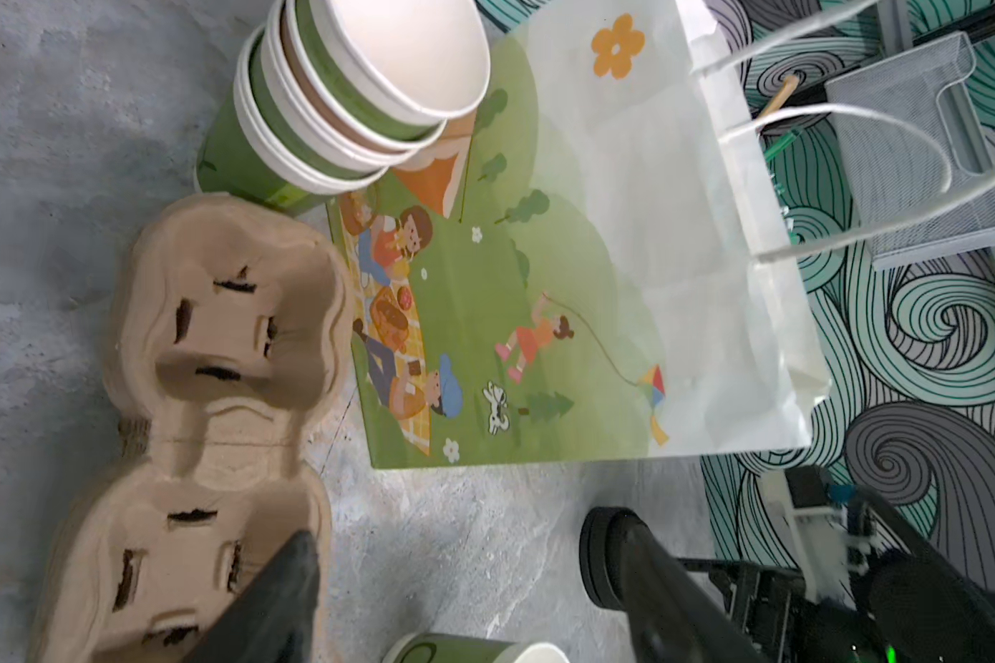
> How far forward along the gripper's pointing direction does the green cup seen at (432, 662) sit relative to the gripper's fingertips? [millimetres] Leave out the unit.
100
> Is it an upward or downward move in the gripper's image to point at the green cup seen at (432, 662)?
down
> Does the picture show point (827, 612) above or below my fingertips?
below
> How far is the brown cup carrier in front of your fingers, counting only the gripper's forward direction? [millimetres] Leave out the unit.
151
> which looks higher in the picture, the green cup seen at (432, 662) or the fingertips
the fingertips
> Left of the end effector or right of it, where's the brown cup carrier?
left
